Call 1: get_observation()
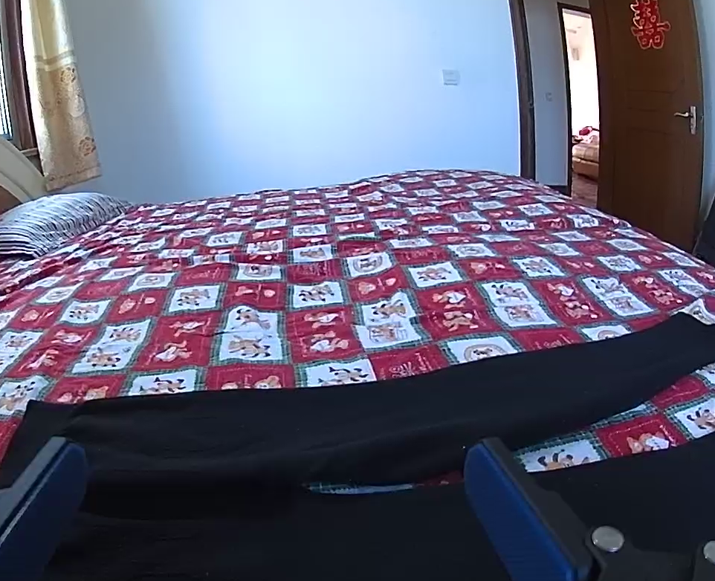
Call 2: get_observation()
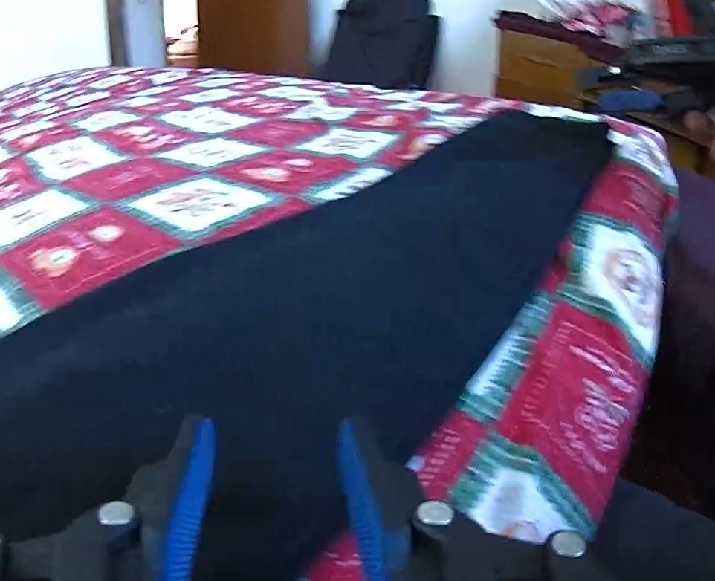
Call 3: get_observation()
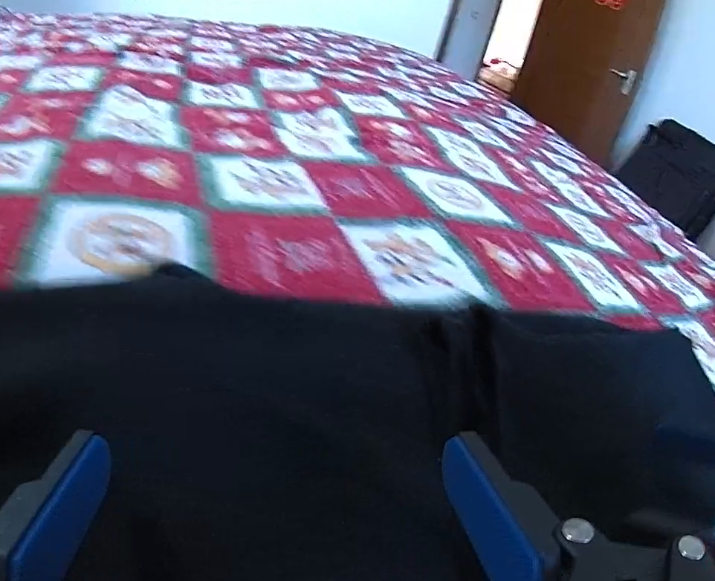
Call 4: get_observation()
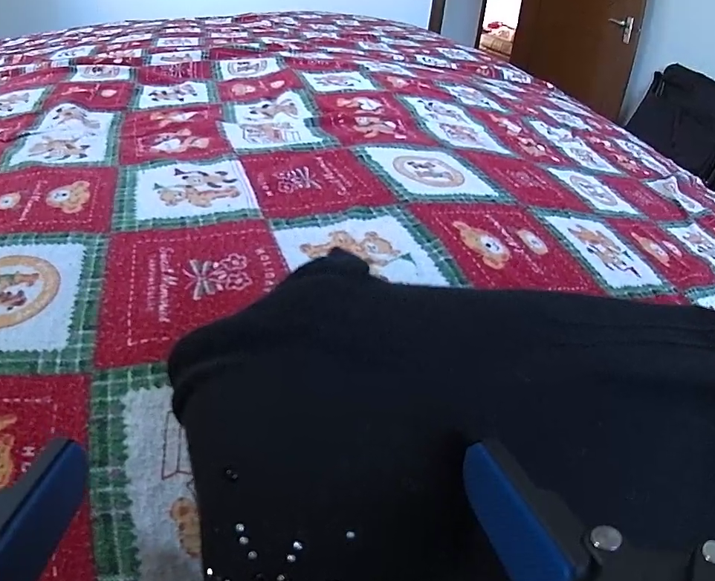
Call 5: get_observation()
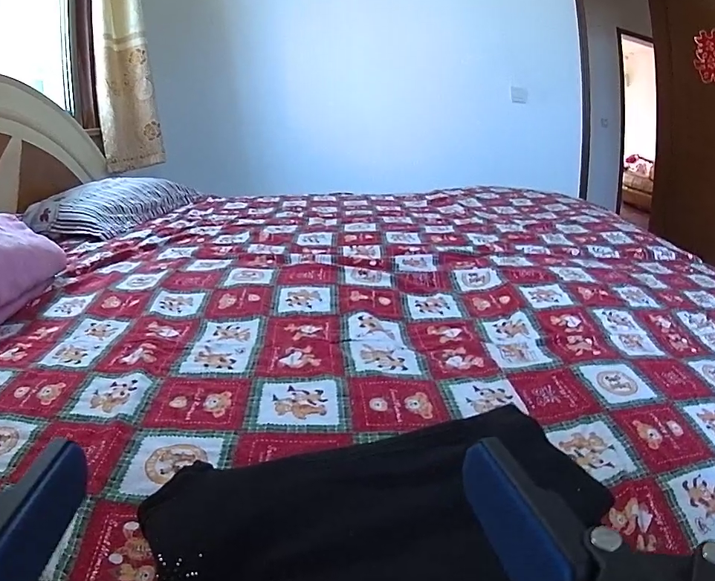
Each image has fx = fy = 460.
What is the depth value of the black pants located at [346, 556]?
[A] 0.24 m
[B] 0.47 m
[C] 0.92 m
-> [A]
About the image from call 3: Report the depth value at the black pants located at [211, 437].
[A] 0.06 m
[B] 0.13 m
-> [B]
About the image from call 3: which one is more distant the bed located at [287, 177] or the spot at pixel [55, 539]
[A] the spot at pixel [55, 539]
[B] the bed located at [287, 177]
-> [B]
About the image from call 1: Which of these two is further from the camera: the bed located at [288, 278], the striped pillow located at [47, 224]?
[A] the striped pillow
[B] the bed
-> [A]
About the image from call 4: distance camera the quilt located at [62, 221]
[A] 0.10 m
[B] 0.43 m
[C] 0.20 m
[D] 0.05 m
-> [C]
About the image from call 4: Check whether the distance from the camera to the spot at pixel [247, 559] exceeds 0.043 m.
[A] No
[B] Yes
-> [B]
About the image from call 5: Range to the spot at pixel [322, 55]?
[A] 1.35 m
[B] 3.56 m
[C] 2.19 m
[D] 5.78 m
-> [C]
